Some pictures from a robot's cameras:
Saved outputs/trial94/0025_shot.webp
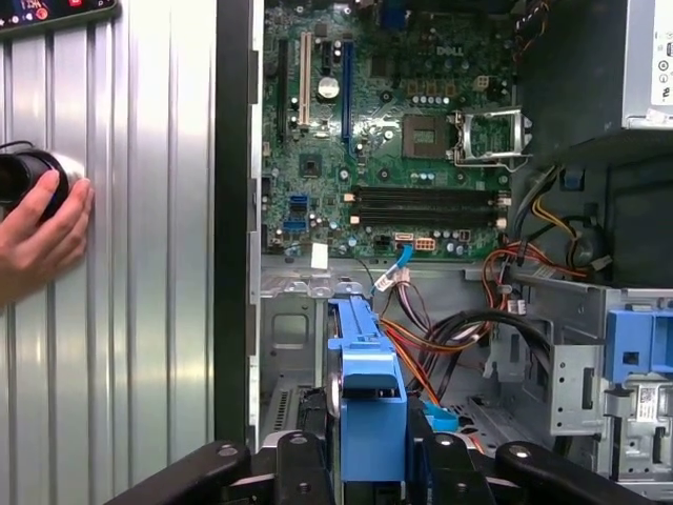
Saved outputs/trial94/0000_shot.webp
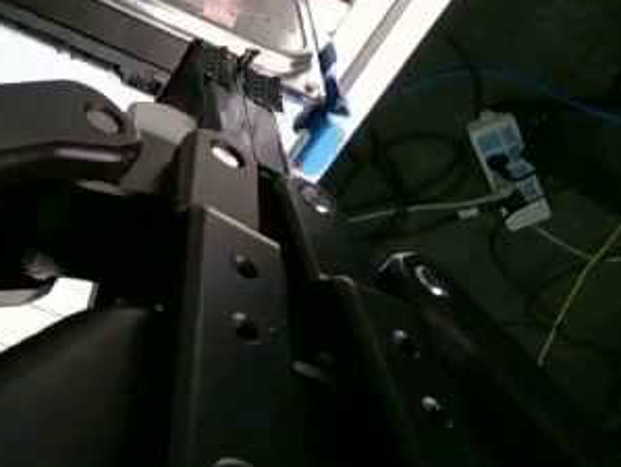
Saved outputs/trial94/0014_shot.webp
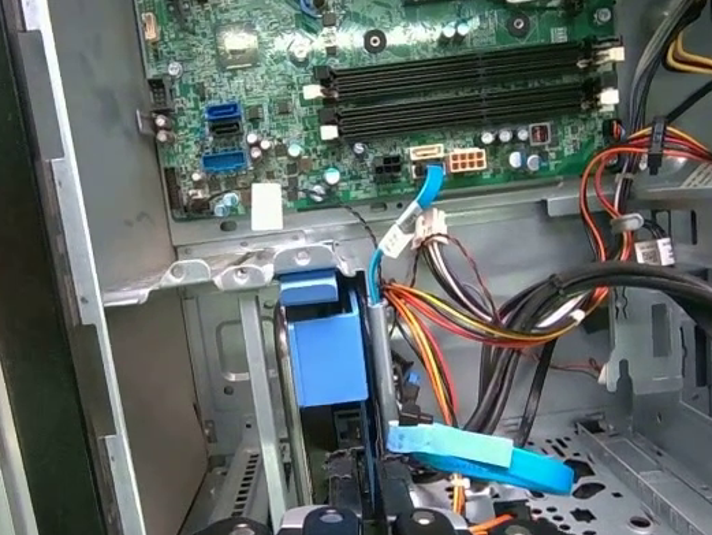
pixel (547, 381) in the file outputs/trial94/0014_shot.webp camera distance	12.8 inches.
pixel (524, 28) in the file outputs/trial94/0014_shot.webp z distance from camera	11.3 inches.
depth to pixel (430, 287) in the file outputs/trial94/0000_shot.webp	4.9 inches.
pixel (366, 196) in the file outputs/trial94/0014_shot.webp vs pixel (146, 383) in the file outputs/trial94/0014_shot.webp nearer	Pixel (146, 383) in the file outputs/trial94/0014_shot.webp.
